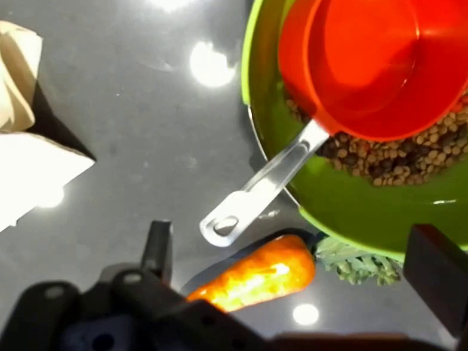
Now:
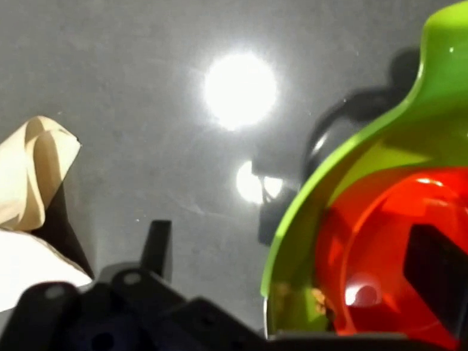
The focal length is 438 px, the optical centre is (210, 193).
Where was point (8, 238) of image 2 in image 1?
[8, 140]
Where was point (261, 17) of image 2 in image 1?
out of view
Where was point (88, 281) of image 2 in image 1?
[91, 163]
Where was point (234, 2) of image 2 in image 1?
out of view
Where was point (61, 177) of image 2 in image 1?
[34, 75]
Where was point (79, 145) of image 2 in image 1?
[40, 39]
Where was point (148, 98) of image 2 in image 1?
out of view
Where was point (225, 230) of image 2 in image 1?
[198, 80]
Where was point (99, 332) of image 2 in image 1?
on the gripper
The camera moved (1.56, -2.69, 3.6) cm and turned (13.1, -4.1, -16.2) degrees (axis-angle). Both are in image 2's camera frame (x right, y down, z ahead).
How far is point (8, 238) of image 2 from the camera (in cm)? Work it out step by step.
In image 1: (8, 140)
Lens distortion: small
With the camera's turn undone = (8, 140) rotated by (-13.1, 4.1, 16.2) degrees = (55, 192)
Parallax in x = 55 - 8 = 47 px
Pixels from centre = 55 - 210 = -155 px
Depth = (focal length · move right - pixels from centre · move ahead) / parallax = (438 · 1.56 - (-155) · 3.6) / 47 = (683.28 - (-558)) / 47 = 1241.28 / 47 = 26.4 cm
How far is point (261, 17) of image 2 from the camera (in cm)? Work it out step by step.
In image 1: out of view, so can't triangulate
Depth by eye ≈ 23.5 cm
